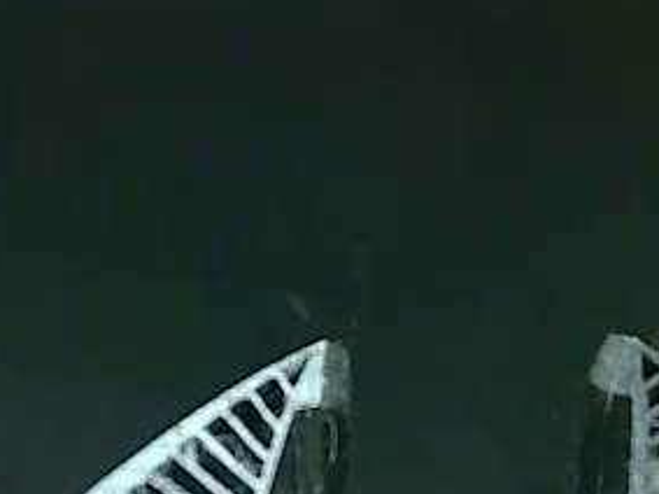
Seen from the camera, the spot at pixel (487,33) lies at a depth of 0.432 m.
From the look of it, the spot at pixel (427,87) is 0.423 m from the camera.
The range from the camera to the spot at pixel (247,15) is 0.482 m.
The photo places the spot at pixel (539,66) at a depth of 0.415 m.
The vector from the spot at pixel (539,66) to the spot at pixel (247,15) has a length of 0.142 m.
